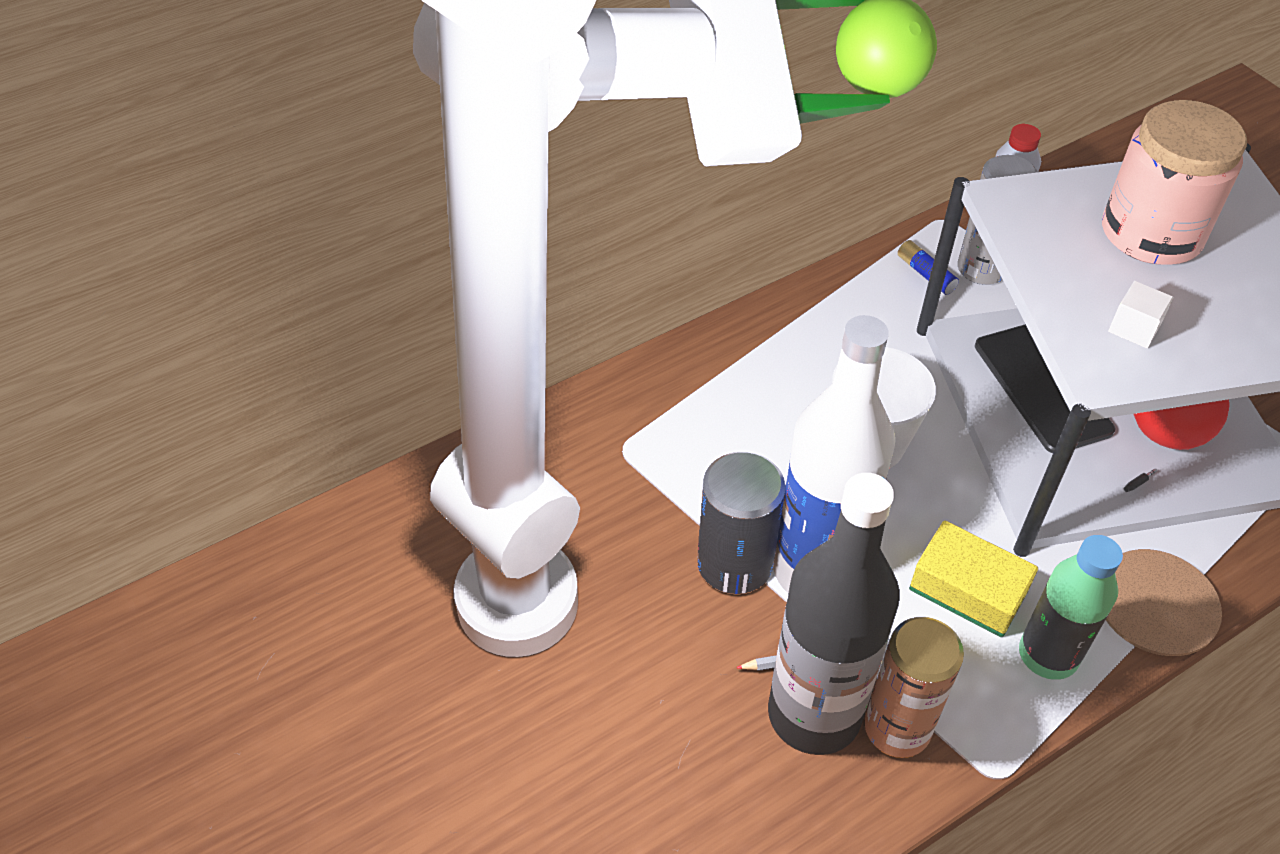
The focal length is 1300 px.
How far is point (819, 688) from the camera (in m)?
0.937
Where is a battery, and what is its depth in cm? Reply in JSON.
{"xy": [924, 264], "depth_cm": 133.4}
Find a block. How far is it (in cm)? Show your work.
Position in the image: (1140, 314)
Edges: (1129, 340), (1152, 288)
Apparent size = √((1152 - 1129)² + (340 - 288)²) = 57 px
Real size ≈ 4.4 cm
Depth = focal length · real size / apparent size = 1300 · 4.4 / 57 = 100.4 cm
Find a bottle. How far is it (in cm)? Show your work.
Position in the image: (1072, 609)
Edges: (1043, 591), (1104, 621)
Apparent size = √((1104 - 1043)² + (621 - 591)²) = 68 px
Real size ≈ 5.0 cm
Depth = focal length · real size / apparent size = 1300 · 5.0 / 68 = 95.6 cm
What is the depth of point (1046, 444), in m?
1.185
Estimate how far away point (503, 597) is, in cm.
103.8
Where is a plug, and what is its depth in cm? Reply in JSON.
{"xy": [1138, 481], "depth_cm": 115.8}
